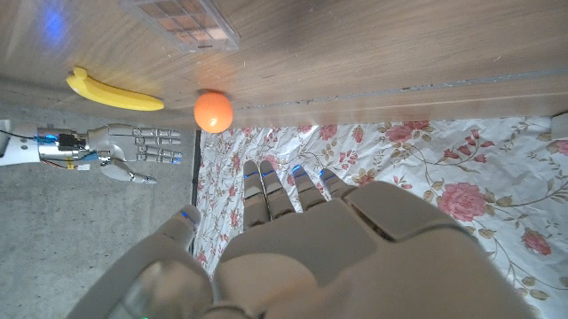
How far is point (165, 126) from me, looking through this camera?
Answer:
986 mm.
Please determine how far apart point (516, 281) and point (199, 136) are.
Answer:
1218 mm.
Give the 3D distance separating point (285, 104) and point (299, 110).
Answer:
66 mm.
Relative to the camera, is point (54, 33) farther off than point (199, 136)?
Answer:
Nope.
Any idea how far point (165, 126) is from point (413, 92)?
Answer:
1027 mm.
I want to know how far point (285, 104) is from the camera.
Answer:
445 mm.
